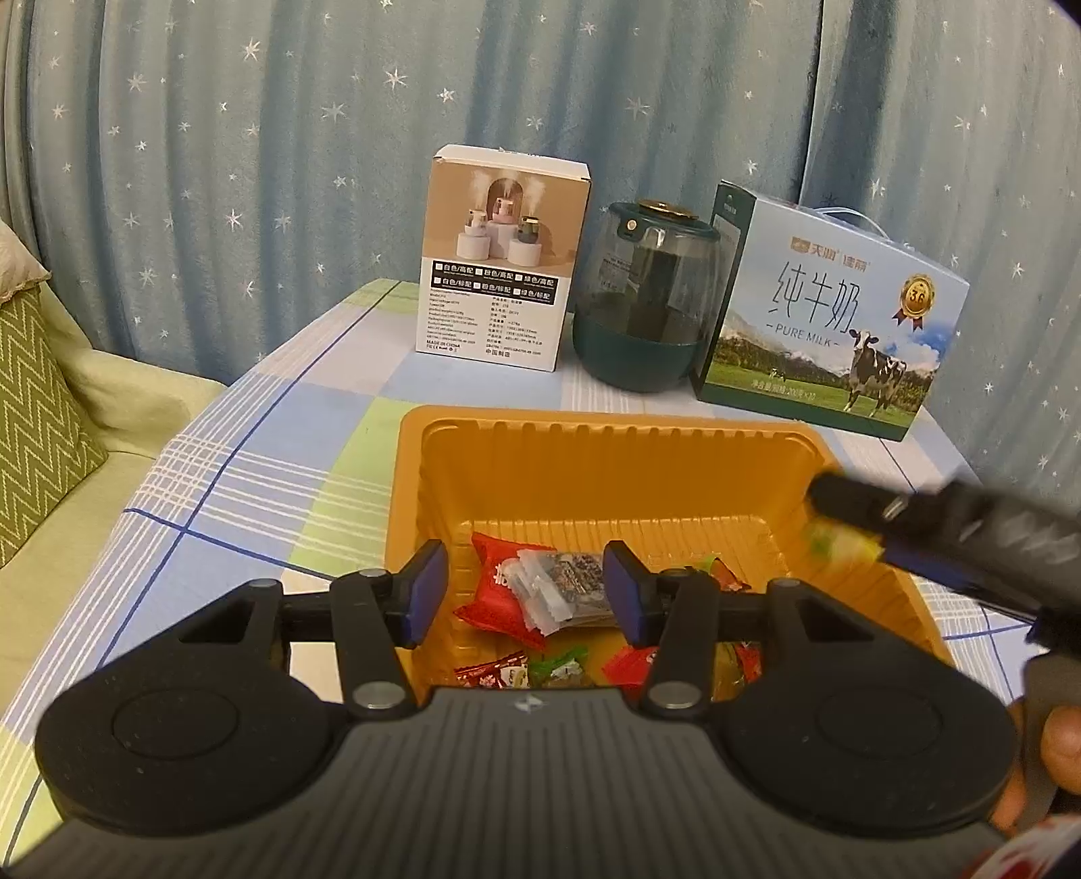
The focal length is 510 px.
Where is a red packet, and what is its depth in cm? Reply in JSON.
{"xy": [498, 594], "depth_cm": 23.1}
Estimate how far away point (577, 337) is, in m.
0.467
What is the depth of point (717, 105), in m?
0.460
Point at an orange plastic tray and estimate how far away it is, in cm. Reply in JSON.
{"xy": [609, 434], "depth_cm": 28.8}
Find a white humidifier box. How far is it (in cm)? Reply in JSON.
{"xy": [501, 265], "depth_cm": 42.0}
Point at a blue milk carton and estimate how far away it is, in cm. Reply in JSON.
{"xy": [823, 319], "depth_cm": 41.1}
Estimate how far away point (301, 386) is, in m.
0.394
